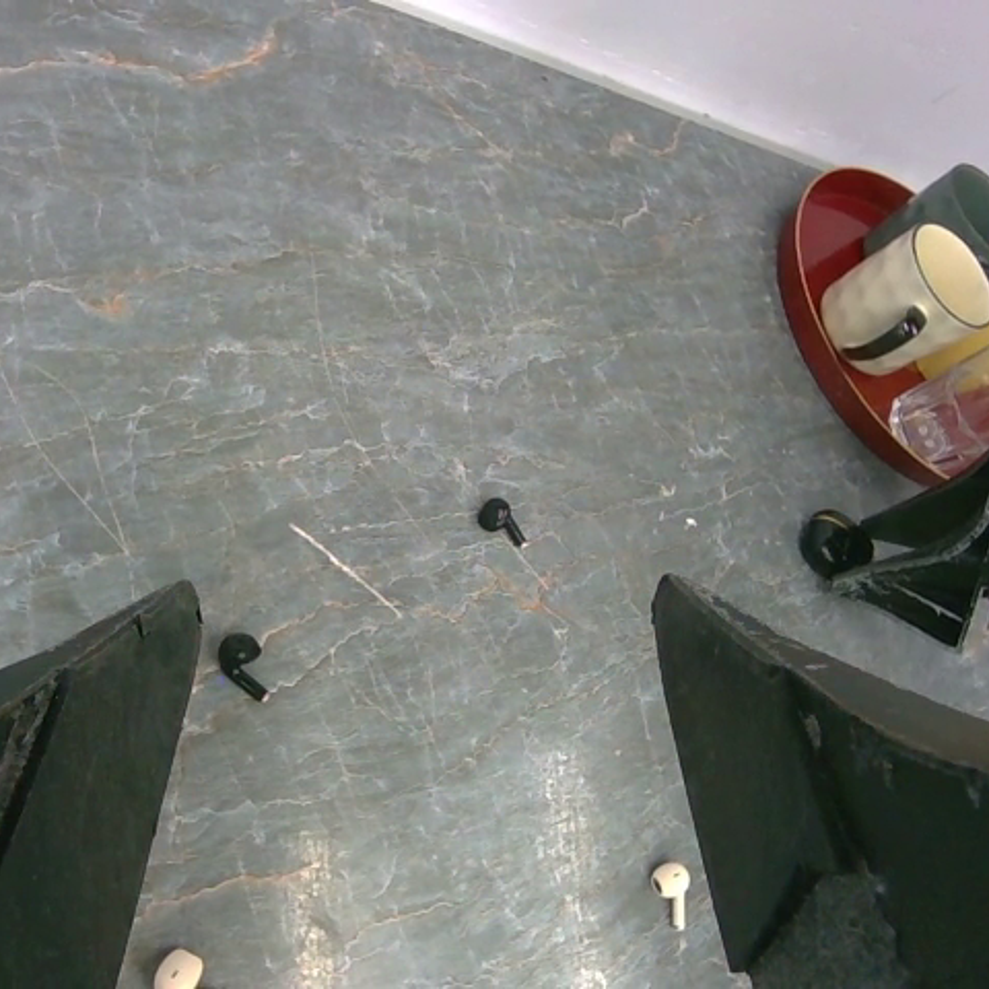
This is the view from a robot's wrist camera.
Input: If the arm is centered on the black earbud at (237, 650) and needs to be centered on the cream earbud at (672, 880), does it move left or right in the camera view?
Output: right
Input: If the camera turned away from the cream earbud at (672, 880) by mistake, from which edge of the view would the cream earbud at (672, 880) leave, left or right?
Output: right
